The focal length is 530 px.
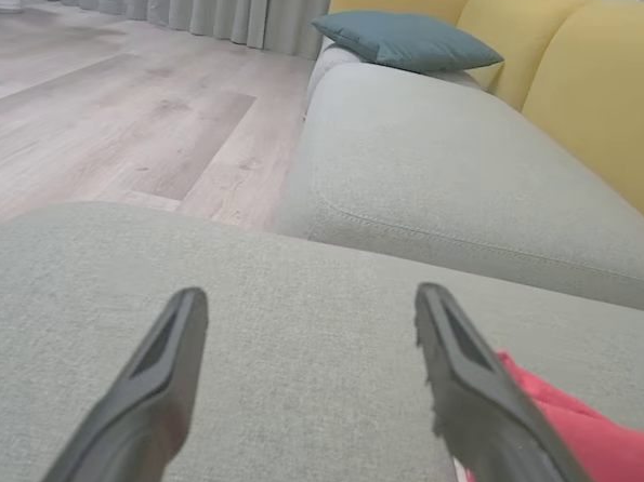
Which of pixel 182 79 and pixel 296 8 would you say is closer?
pixel 182 79

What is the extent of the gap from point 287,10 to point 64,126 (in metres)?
2.375

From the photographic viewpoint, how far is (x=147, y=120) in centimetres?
178.6

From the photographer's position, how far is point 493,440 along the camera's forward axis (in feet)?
0.242

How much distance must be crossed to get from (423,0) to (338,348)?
2.701 metres

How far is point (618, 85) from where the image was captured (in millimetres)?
1107

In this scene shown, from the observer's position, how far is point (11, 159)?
130.1cm

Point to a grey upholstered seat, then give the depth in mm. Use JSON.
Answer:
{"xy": [27, 384], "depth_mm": 256}

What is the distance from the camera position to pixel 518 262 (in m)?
0.636

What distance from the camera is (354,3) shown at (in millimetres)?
2731

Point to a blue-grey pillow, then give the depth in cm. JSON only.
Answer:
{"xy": [410, 42], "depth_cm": 164.5}

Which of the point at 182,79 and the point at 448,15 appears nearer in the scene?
the point at 182,79

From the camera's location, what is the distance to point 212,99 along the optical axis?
7.185 ft

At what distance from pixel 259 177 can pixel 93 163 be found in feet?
1.478

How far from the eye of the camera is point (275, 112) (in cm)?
220.9

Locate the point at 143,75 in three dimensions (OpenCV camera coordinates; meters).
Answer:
(-0.790, -0.736, 2.334)

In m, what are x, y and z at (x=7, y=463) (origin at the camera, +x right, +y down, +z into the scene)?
(-0.134, 0.095, 0.216)

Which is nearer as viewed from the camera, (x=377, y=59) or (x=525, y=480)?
(x=525, y=480)

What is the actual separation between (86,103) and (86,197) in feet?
2.465
